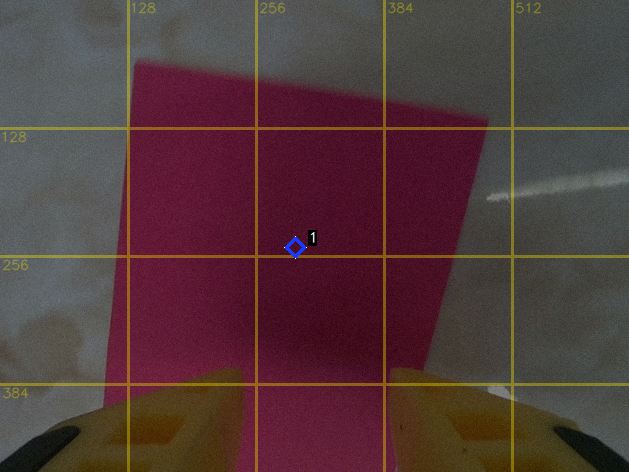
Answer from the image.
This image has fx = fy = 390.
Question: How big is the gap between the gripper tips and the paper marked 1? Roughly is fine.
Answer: 4 cm.

